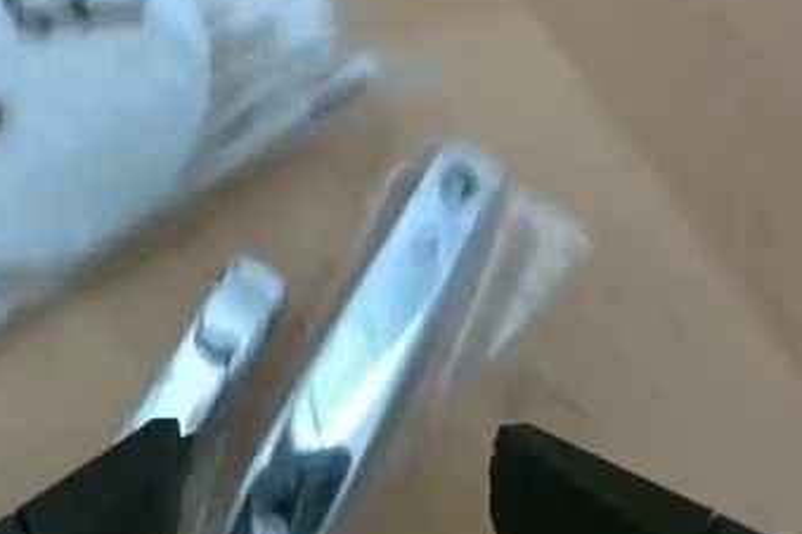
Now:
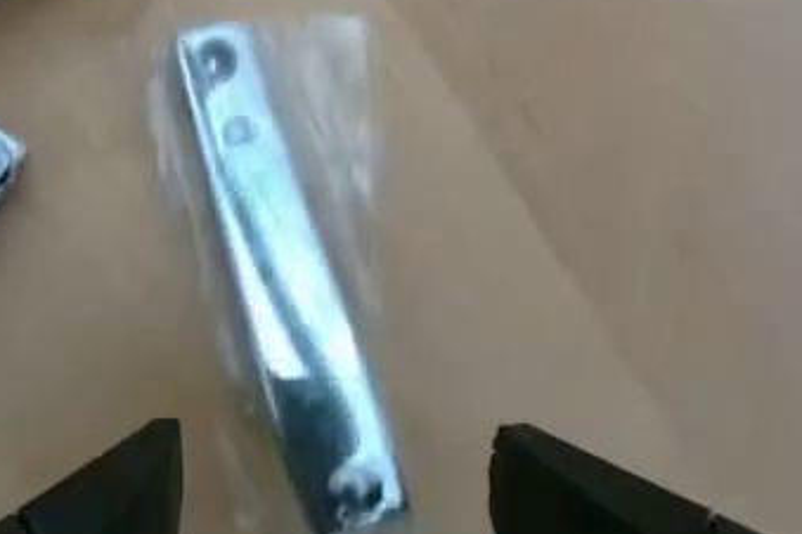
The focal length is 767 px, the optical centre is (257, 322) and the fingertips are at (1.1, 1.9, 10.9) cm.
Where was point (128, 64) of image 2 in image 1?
[371, 205]
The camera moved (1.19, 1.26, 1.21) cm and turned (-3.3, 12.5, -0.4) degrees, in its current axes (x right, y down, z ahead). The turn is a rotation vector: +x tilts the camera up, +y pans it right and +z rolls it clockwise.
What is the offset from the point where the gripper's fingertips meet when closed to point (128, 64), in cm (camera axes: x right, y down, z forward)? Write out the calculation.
In image 1: (371, 205)
Lens distortion: small
Corrected for the turn = (371, 205) rotated by (3.3, -12.5, 0.4) degrees = (204, 161)
Disparity in y = 161 - 64 = 97 px
Pixels from centre = 161 - 322 = -161 px
Depth = (focal length * move down - pixels from centre * move ahead) / disparity = (767 * 1.26 - (-161) * 1.21) / 97 = (966.42 - (-194.81)) / 97 = 1161.23 / 97 = 12.0 cm
Right of the camera = (x - centre x) * depth / focal length = (128 - 257) * 12.0 / 767 = -2.0 cm
Down from the camera = (y - centre y) * depth / focal length = (64 - 322) * 12.0 / 767 = -4.0 cm
From the fingertips = (right, down, depth) - fingertips = (-2.0, -4.0, 12.0) - (1.1, 1.9, 10.9) = (-3.1, -5.9, 1.1) cm
Between the fingers? no
